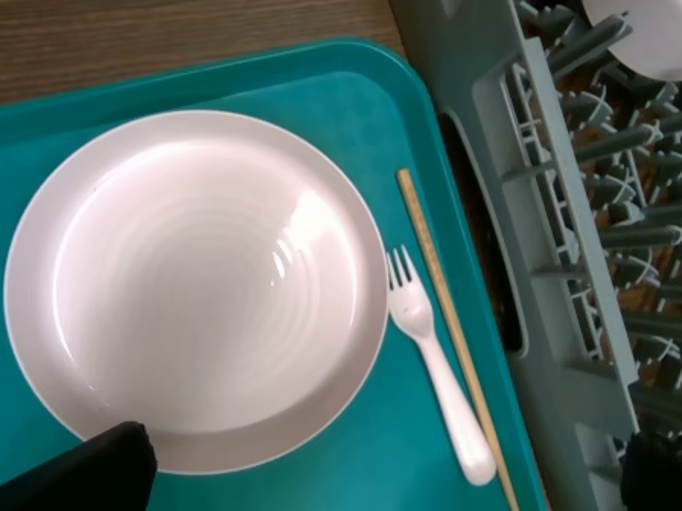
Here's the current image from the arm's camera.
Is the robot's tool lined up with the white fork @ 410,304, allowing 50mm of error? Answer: no
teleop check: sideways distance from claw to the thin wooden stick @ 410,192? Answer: right by 13mm
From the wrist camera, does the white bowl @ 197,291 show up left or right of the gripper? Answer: left
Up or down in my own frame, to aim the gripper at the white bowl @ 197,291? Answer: down
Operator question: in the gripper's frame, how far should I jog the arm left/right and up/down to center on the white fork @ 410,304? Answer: right by 13mm, down by 72mm
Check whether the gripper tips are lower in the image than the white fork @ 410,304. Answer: yes
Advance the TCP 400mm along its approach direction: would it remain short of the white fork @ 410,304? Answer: no
